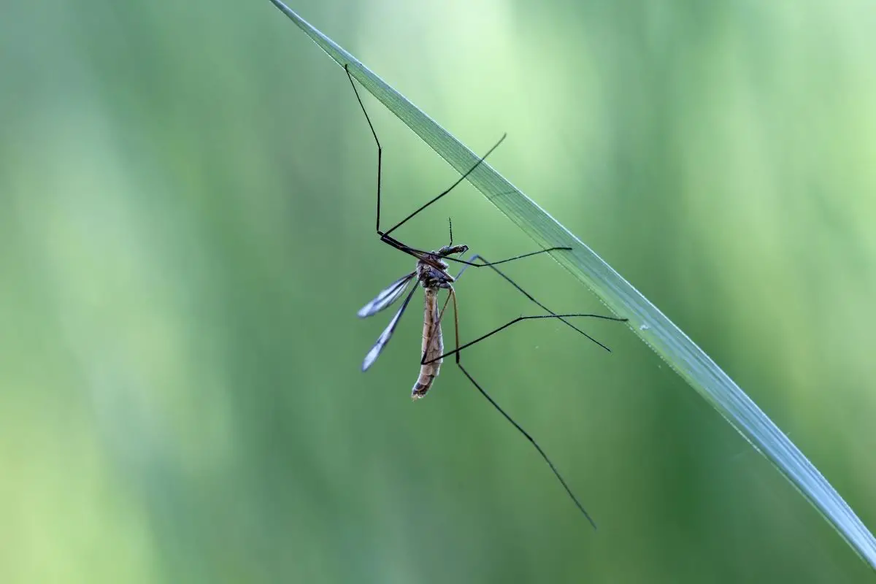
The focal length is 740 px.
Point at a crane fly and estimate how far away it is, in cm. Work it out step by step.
Location: (432, 313)
Edges: (344, 68), (593, 523)
Span in the image = √((593 - 344)² + (523 - 68)²) = 519 px
True span ≈ 5.1 cm
Depth = focal length × true span / span in the image = 740 × 5.1 / 519 = 7.3 cm
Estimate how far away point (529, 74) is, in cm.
7.5
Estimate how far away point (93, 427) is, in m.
0.074
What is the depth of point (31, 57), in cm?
7.4
